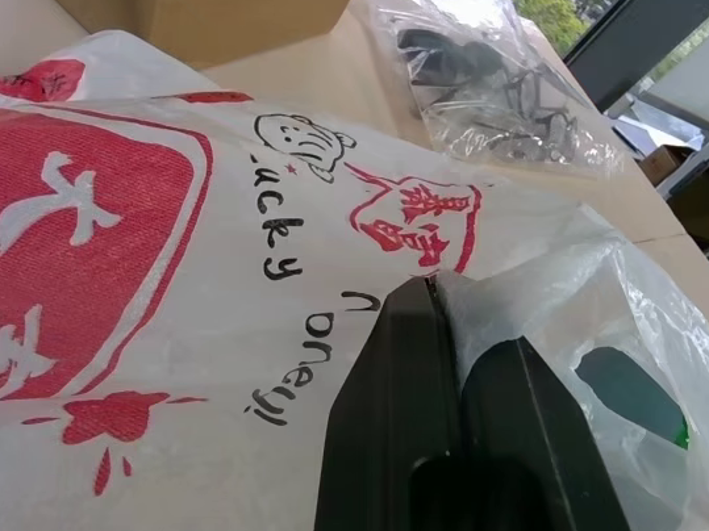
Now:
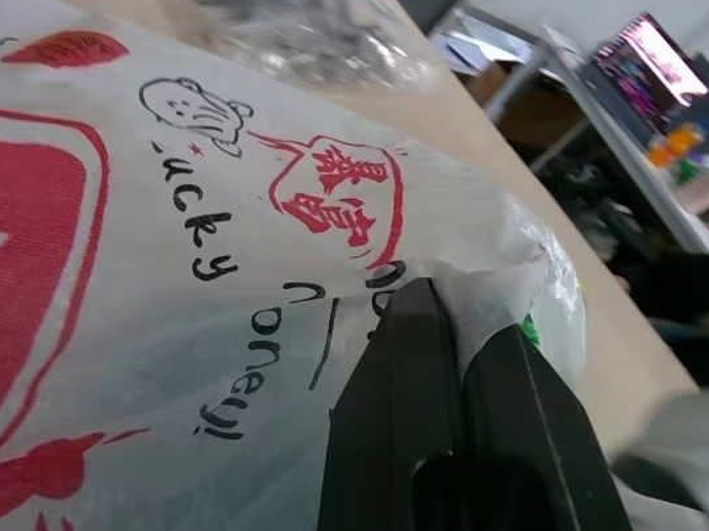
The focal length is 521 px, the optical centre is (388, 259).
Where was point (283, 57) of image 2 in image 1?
[480, 134]
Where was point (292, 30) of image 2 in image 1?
[488, 109]
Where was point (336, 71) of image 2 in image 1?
[526, 150]
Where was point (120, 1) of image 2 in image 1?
[348, 79]
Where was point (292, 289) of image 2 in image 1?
moved
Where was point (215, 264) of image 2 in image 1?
moved
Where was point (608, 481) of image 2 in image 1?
on the gripper
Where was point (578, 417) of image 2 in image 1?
on the gripper
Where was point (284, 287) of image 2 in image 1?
moved
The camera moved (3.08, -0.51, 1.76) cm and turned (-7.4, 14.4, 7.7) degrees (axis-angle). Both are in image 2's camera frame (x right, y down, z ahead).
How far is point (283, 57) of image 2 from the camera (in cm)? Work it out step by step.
Match in image 1: (480, 134)
Lens distortion: small
Corrected for the turn = (480, 134) rotated by (7.4, -14.4, -7.7) degrees = (327, 59)
Shift in x = 327 − 283 = 44 px
Pixels from centre = 327 − 388 = -61 px
Depth = (focal length × move right − pixels from centre × move ahead) ÷ shift = (521 × 3.08 − (-61) × 1.76) ÷ 44 = (1604.68 − (-107.36)) ÷ 44 = 1712.04 ÷ 44 = 38.9 cm
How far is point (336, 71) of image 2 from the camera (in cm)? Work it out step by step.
Match in image 1: (526, 150)
Lens distortion: small
Corrected for the turn = (526, 150) rotated by (7.4, -14.4, -7.7) degrees = (374, 73)
Shift in x = 374 − 336 = 38 px
Pixels from centre = 374 − 388 = -14 px
Depth = (focal length × move right − pixels from centre × move ahead) ÷ shift = (521 × 3.08 − (-14) × 1.76) ÷ 38 = (1604.68 − (-24.64)) ÷ 38 = 1629.32 ÷ 38 = 42.9 cm
